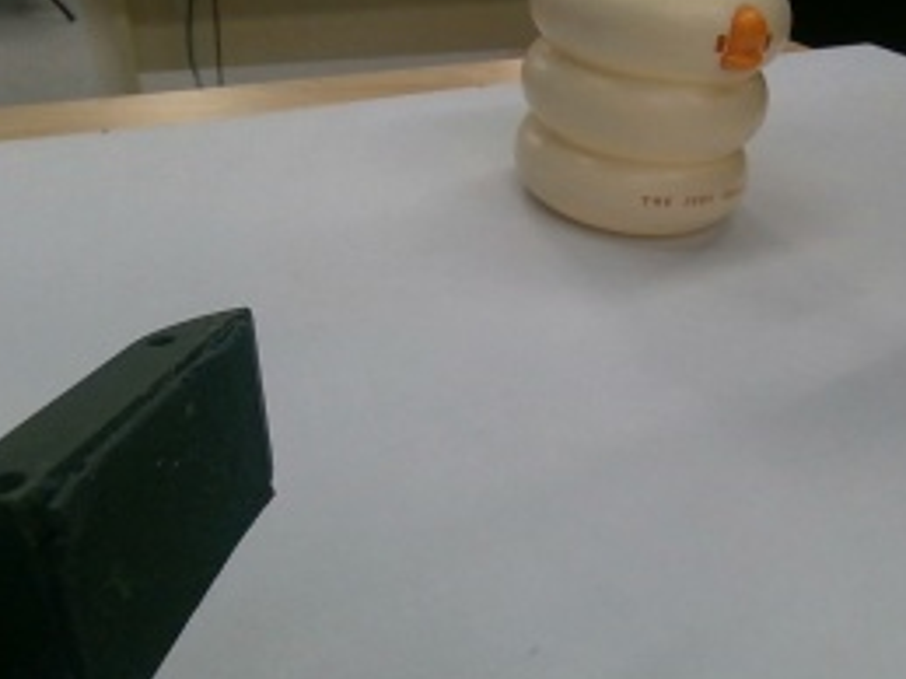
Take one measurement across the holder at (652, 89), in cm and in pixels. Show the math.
Actual size ≈ 9.5 cm
Opposite edges: (524, 72), (763, 107)
Size in pixels = √((763 - 524)² + (107 - 72)²) = 242 px
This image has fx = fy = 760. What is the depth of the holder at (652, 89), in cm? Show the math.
Distance from the camera = focal length × actual size / size in pixels = 760 × 9.5 / 242 = 29.8 cm
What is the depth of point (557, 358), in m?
0.238
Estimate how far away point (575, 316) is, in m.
0.259
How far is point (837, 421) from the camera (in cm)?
22.9
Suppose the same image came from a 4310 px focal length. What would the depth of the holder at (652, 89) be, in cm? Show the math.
Distance from the camera = focal length × actual size / size in pixels = 4310 × 9.5 / 242 = 169.2 cm
